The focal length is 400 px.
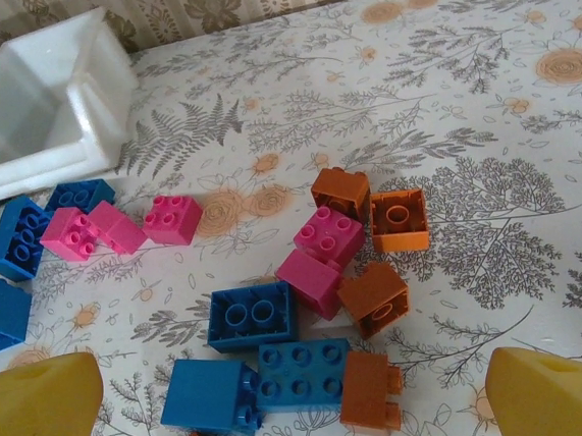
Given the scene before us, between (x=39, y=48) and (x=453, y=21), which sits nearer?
(x=453, y=21)

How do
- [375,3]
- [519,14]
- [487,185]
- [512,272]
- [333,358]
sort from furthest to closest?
[375,3]
[519,14]
[487,185]
[512,272]
[333,358]

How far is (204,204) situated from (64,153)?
13.3cm

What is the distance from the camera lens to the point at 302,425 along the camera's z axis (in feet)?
0.669

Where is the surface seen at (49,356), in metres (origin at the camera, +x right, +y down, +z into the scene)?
(-0.167, 0.096, 0.272)

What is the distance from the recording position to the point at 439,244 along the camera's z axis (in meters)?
0.240

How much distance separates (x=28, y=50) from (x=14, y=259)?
245 millimetres

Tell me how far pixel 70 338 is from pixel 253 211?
15.6 cm

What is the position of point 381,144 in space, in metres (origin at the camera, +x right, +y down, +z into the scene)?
(0.068, -0.055, 0.299)

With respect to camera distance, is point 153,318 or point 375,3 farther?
point 375,3

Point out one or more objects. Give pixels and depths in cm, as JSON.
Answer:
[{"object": "pink brick", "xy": [328, 236], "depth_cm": 23.6}, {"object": "orange brick", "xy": [399, 220], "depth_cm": 24.5}, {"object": "blue brick", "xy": [304, 371], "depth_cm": 19.9}]

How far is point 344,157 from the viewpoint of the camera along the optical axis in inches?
11.89

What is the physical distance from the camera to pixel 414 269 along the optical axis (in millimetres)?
236

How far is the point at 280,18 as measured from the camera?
0.446 m

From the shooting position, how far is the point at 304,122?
336 millimetres

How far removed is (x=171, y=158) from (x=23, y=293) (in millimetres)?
159

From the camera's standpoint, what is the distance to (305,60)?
38.7 cm

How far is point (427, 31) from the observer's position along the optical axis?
0.362 meters
